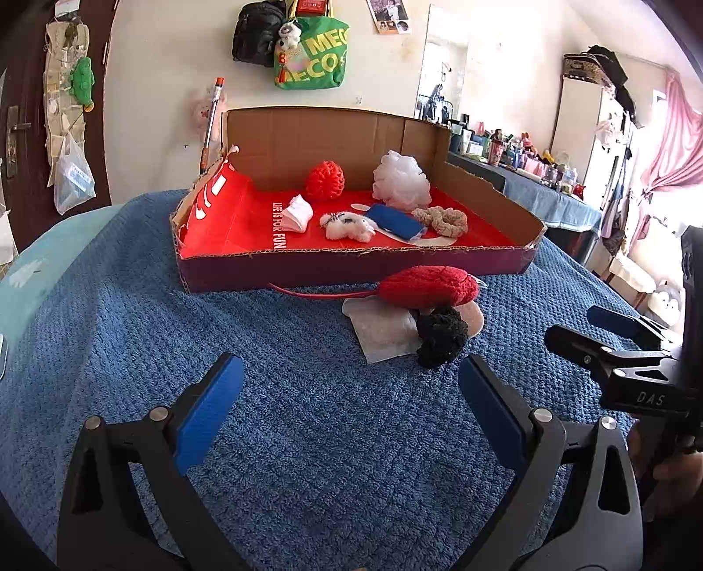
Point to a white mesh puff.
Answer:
(401, 181)

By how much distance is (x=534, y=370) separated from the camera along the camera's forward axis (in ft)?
0.535

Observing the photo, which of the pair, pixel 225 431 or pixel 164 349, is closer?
pixel 225 431

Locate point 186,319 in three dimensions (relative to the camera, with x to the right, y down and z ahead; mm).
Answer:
(-117, 28, 169)

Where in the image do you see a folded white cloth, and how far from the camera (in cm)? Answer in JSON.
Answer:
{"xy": [298, 213], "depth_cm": 28.5}

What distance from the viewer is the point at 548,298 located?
0.248 metres

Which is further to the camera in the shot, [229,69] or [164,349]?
[229,69]

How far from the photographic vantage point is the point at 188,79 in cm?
86.6

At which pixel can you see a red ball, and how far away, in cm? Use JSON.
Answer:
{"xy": [325, 180], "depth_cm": 34.3}

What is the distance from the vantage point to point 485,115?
136.2 cm

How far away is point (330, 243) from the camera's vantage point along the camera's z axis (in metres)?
0.274

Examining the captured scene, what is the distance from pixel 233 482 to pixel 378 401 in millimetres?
90

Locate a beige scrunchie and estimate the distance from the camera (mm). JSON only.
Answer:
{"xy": [441, 219], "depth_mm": 331}

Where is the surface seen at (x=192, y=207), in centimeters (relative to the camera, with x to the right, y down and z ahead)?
(-13.4, -6.3, 20.0)

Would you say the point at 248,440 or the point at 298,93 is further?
the point at 298,93

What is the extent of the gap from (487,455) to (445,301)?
0.105m

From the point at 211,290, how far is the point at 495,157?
59.02 inches

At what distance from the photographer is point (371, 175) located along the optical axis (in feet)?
1.418

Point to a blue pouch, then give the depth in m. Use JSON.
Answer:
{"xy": [393, 220], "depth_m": 0.319}

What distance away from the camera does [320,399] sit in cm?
13.9

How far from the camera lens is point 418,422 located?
0.131 m

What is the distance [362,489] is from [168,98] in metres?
1.558

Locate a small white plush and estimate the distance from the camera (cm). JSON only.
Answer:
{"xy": [349, 225], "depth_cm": 28.0}
